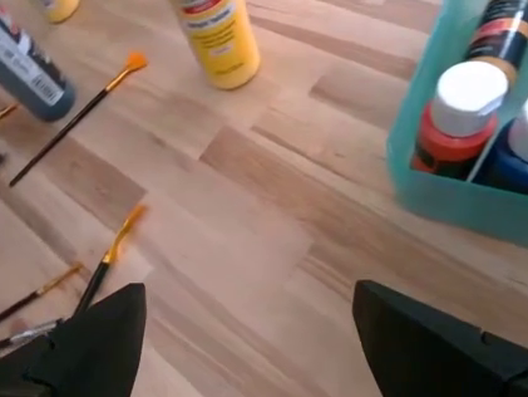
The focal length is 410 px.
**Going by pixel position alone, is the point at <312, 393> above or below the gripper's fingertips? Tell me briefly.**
In the camera image, the point at <312, 393> is below the gripper's fingertips.

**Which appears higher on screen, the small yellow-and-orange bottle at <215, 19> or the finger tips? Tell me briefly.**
In the picture, the small yellow-and-orange bottle at <215, 19> appears higher than the finger tips.

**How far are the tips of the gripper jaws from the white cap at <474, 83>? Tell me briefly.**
My estimate: 147 mm.

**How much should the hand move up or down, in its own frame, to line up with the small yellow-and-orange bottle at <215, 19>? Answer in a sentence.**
Move the gripper 90 mm up.

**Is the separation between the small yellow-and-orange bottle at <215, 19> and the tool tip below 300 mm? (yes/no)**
yes

